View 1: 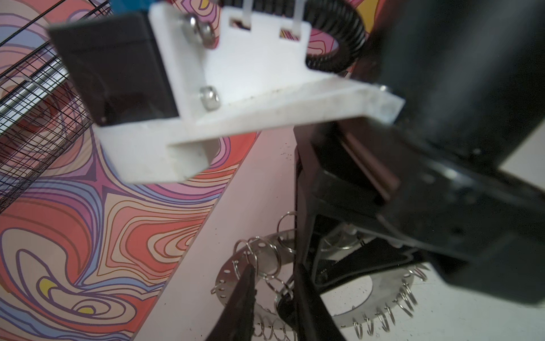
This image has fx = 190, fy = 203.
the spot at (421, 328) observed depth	0.262 meters
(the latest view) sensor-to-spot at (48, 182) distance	0.395 meters
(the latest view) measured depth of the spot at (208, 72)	0.060 meters
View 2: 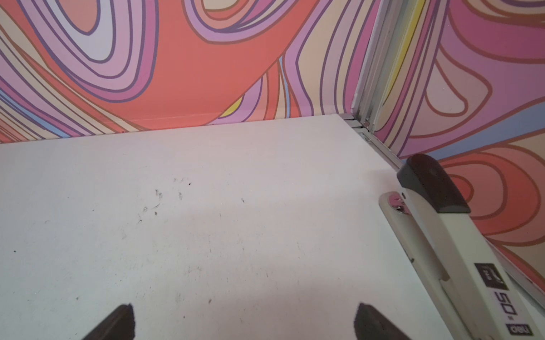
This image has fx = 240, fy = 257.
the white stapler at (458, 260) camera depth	0.186 meters
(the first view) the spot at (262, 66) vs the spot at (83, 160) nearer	The spot at (262, 66)
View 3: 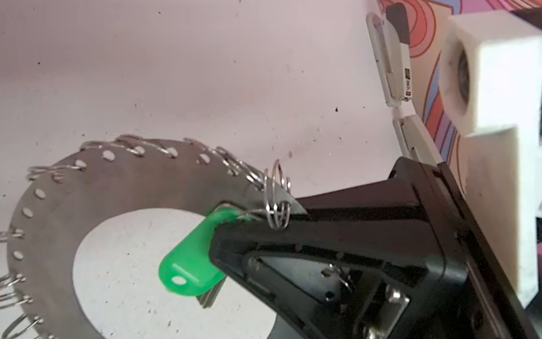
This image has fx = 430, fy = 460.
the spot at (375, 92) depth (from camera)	0.657 meters
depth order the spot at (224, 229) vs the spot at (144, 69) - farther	The spot at (144, 69)
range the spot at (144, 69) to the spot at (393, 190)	0.320 meters
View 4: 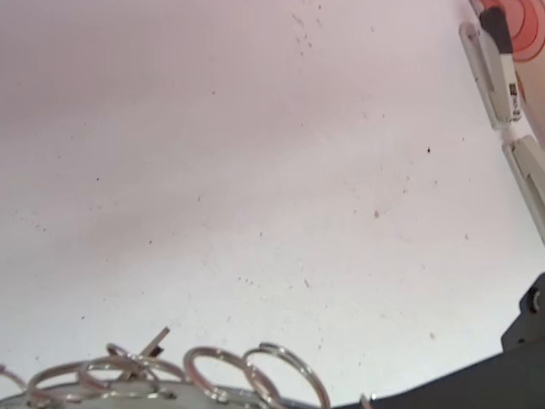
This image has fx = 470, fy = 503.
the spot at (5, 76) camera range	0.432 meters
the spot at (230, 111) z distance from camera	0.486 meters
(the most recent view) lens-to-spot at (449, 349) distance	0.487 meters
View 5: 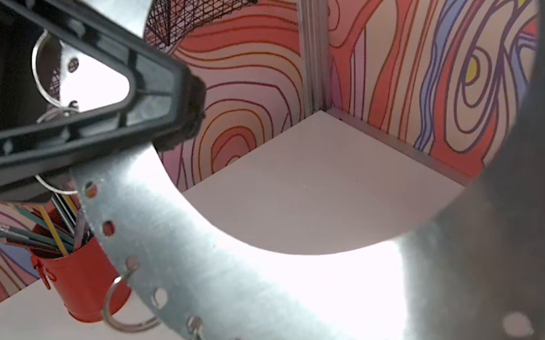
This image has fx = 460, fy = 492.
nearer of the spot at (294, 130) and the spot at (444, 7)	The spot at (444, 7)
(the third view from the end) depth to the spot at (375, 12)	0.715 meters
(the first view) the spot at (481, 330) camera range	0.237 meters
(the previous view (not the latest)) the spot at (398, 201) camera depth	0.519 meters
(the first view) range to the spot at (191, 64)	0.054 meters
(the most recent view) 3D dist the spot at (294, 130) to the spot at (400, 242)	0.718 meters
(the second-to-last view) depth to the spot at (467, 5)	0.657 meters
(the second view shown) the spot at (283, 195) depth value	0.290 meters
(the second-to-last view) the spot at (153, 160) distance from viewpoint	0.448 meters
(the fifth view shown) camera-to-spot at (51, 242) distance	0.514 meters
